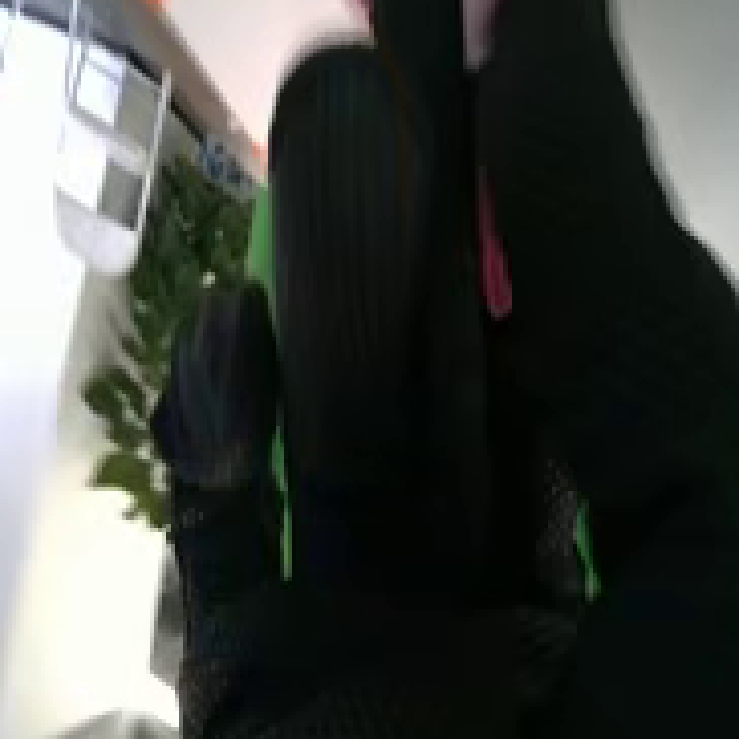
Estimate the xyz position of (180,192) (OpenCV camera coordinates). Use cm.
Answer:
(-101.3, -53.5, 248.8)

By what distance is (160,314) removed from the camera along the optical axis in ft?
8.06

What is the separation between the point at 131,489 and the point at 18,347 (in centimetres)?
65.2

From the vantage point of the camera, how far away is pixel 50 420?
2.23m

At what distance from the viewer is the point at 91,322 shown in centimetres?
229.5

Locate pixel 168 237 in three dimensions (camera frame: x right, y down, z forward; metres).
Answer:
(-1.071, -0.397, 2.474)

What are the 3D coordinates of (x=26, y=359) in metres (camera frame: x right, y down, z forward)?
(-1.667, -0.028, 2.273)

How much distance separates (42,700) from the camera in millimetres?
2399

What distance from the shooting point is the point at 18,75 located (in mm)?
2380

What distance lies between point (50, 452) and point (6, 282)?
1.813 feet

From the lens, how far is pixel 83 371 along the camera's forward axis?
229.0cm

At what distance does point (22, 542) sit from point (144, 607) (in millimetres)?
774

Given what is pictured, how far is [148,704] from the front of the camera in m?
3.09

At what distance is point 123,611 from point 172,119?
5.301ft

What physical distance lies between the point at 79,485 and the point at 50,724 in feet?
2.50

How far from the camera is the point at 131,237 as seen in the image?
7.493 ft

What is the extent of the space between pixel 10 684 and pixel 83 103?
1632 mm

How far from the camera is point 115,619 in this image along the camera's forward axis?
2.70 meters
